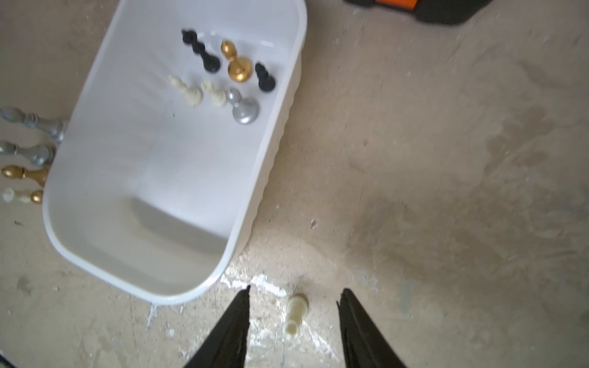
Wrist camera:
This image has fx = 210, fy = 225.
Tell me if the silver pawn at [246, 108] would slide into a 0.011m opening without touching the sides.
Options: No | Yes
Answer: No
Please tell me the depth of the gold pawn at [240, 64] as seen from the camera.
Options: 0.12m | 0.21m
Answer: 0.21m
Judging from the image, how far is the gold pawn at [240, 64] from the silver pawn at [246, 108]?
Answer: 0.04m
